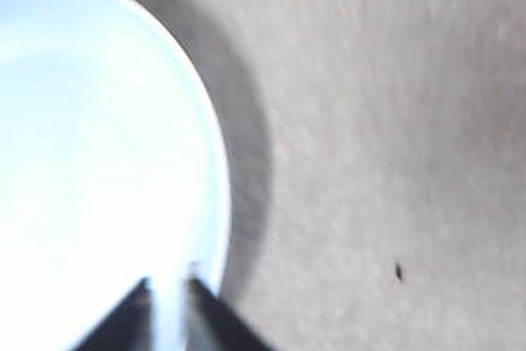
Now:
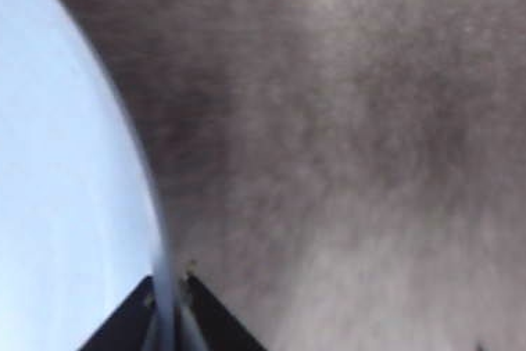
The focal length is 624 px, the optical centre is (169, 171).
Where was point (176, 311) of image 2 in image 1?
on the gripper
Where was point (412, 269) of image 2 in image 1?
[350, 213]
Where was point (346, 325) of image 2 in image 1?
[306, 257]
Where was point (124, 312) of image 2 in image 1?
on the gripper
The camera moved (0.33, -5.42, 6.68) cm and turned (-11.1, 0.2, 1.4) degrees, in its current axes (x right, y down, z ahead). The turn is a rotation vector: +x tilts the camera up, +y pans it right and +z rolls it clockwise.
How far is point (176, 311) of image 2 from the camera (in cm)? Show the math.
In image 1: it moves with the camera, so can't triangulate
Estimated depth ~ 11.5 cm
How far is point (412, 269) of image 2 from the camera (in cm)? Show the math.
In image 1: (350, 213)
Lens distortion: small
With the camera's turn undone = (350, 213) rotated by (11.1, -0.2, -1.4) degrees = (348, 87)
Disparity in y = 87 - 269 = -182 px
Pixels from centre = 87 - 171 = -84 px
Depth = (focal length * move down - pixels from centre * move ahead) / disparity = (624 * (-5.42) - (-84) * 6.68) / (-182) = (-3382.08 - (-561.12)) / (-182) = -2820.96 / (-182) = 15.5 cm
